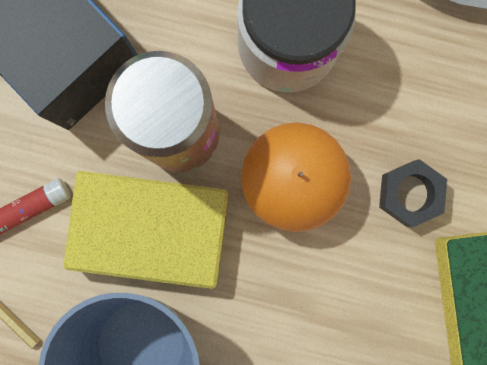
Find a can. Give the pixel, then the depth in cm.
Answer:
(163, 110), 34.9 cm

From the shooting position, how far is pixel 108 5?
1.597ft

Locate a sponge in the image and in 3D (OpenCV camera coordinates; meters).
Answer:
[146, 230], at (-0.061, 0.030, 0.449)

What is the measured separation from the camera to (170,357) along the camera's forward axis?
0.472 meters

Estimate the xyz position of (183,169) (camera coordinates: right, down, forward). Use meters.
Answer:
(-0.038, -0.008, 0.453)

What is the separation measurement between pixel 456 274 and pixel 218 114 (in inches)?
7.35

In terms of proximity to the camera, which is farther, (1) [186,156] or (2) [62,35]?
(2) [62,35]

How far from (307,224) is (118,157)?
14.0cm

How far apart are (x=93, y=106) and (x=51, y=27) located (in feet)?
0.257

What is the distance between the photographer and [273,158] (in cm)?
42.3

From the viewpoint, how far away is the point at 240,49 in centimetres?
45.3

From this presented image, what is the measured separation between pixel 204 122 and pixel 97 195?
0.129 metres

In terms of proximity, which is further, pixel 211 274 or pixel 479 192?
pixel 479 192

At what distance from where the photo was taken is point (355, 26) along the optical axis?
0.487 meters

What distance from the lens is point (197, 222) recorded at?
1.476 feet

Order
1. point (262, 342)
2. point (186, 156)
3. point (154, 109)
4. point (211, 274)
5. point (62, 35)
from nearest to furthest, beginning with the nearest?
point (154, 109) → point (186, 156) → point (62, 35) → point (211, 274) → point (262, 342)

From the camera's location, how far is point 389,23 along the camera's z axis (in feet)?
1.598

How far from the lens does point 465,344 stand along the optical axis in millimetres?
443

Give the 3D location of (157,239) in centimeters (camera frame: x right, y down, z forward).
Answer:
(-5.4, 3.6, 44.9)
